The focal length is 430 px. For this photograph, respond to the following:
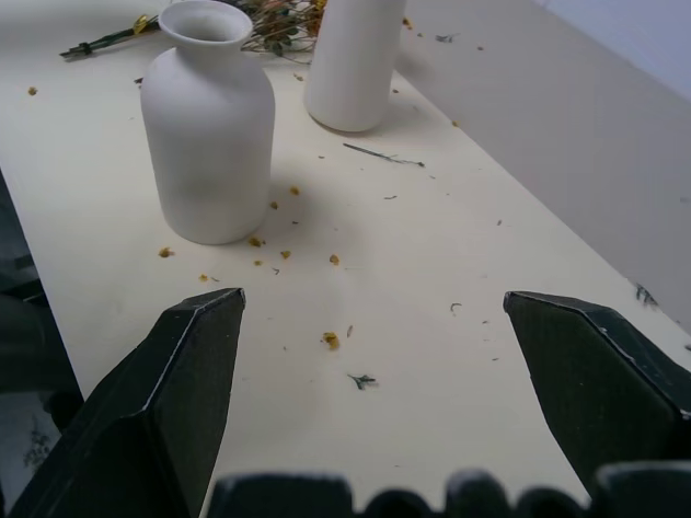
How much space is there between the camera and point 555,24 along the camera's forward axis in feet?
2.302

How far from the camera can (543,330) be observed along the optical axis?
0.088 m

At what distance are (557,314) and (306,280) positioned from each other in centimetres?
22.7

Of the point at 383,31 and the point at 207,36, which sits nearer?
the point at 207,36

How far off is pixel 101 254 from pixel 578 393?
11.21 inches

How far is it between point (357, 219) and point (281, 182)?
0.069 m

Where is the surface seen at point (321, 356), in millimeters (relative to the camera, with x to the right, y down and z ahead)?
(-15, 60, 268)

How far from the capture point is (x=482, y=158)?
16.92 inches

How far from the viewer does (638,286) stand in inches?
14.32

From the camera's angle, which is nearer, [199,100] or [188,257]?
[199,100]

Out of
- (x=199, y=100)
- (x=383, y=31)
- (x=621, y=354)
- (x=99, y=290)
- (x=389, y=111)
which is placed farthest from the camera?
(x=389, y=111)

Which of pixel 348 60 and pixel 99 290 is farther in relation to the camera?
pixel 348 60

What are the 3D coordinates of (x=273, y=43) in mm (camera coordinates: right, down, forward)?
(-77, -231, 461)

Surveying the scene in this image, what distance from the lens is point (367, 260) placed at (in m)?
0.322

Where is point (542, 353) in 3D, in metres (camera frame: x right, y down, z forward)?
(0.041, 0.019, 0.089)

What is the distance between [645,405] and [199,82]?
0.734 feet

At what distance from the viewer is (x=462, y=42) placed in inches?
23.04

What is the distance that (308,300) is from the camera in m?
0.290

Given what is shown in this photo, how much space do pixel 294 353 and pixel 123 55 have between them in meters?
0.344

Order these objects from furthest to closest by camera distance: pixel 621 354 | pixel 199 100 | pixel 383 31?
1. pixel 383 31
2. pixel 199 100
3. pixel 621 354

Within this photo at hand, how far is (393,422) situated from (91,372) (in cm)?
17.1

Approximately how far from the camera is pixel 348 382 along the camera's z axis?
261 mm

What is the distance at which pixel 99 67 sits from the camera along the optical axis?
393 mm
